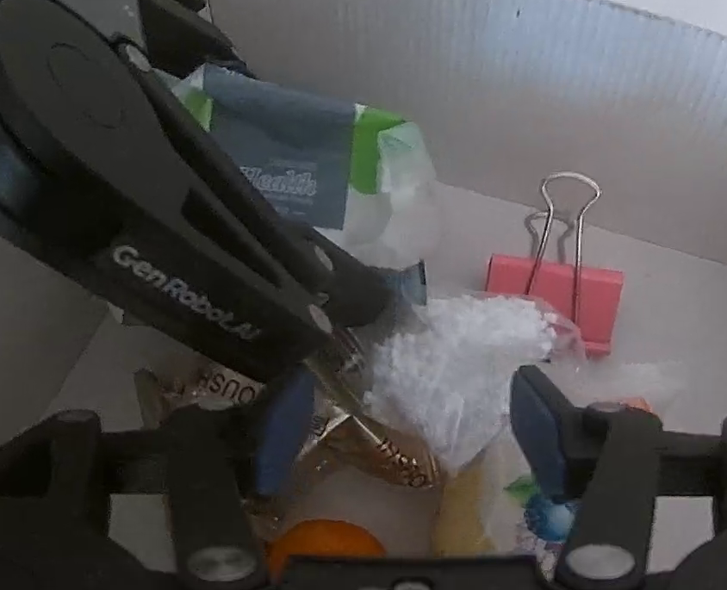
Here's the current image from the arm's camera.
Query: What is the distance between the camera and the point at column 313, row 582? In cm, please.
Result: 5.7 centimeters.
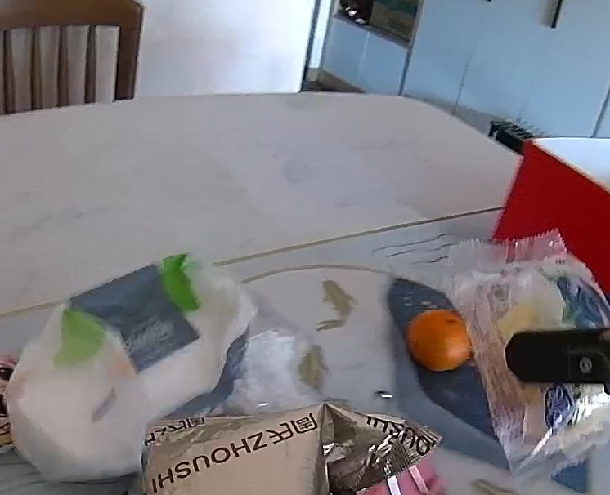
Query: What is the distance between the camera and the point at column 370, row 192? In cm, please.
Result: 54.0 centimeters.
